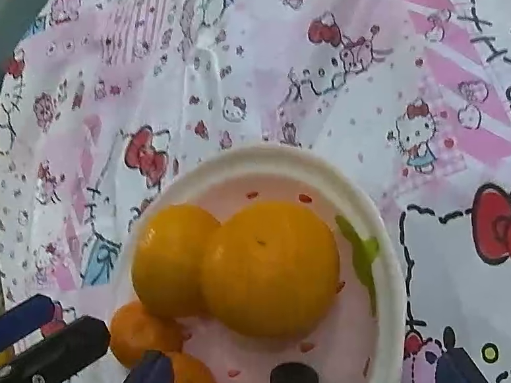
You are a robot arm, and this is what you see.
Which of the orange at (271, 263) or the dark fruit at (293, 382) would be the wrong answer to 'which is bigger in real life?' the dark fruit
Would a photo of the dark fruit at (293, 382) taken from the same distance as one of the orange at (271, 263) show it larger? no
